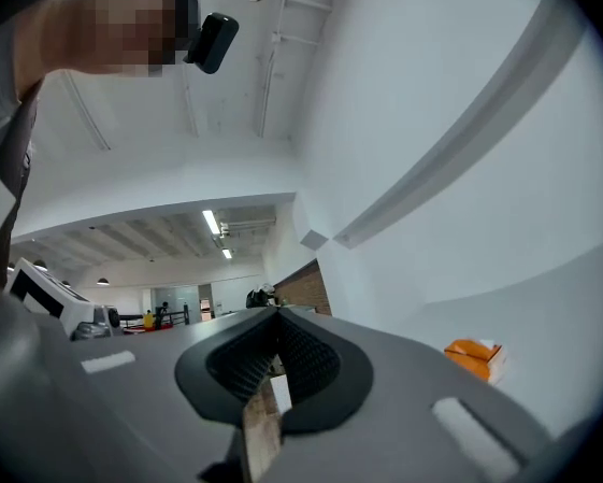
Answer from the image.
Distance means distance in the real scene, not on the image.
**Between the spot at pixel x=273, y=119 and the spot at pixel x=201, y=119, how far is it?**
About 3.1 feet, straight-line.

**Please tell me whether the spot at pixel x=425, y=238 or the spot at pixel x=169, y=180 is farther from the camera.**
The spot at pixel x=169, y=180 is deeper.

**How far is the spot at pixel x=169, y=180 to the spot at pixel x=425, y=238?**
Roughly 7.9 feet in a straight line.

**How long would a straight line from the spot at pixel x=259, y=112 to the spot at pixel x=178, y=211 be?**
Just about 5.4 feet.

